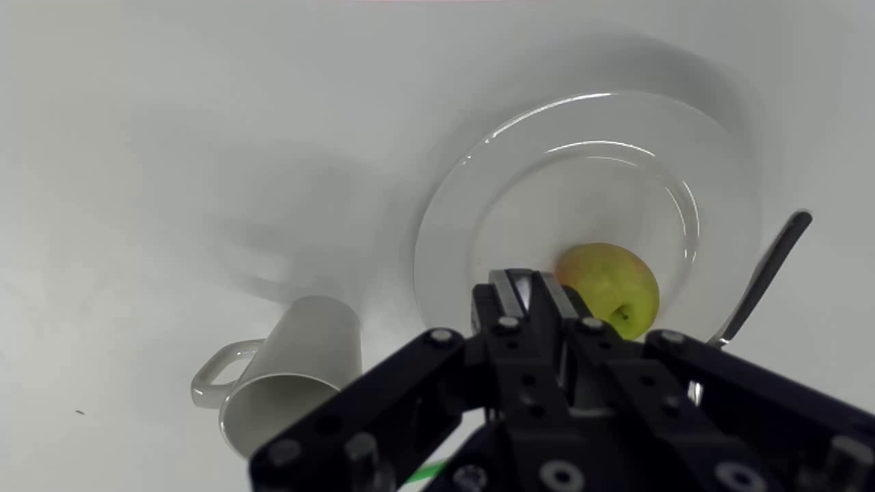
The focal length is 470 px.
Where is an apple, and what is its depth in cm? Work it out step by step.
Location: (609, 277)
Opposite edges: (575, 246), (653, 322)
Apparent size = sqrt((653 - 575)^2 + (322 - 246)^2) = 109 px
Physical size: about 7.1 cm
Distance = focal length * physical size / apparent size = 470 * 7.1 / 109 = 30.6 cm
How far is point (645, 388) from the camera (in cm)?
9.4
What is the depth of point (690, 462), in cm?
7.2
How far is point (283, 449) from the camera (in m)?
0.083
